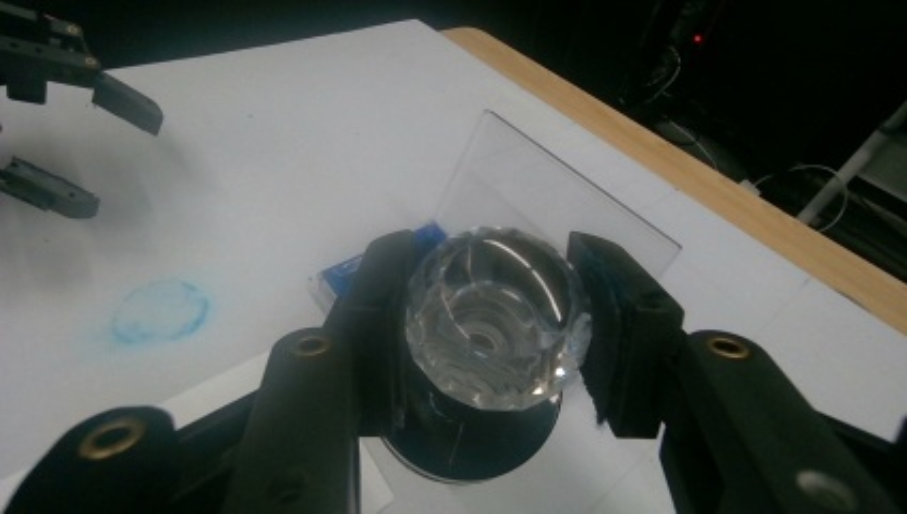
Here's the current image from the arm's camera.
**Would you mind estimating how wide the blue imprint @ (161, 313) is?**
Around 4.7 centimeters.

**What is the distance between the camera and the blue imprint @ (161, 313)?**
Around 26.0 centimeters.

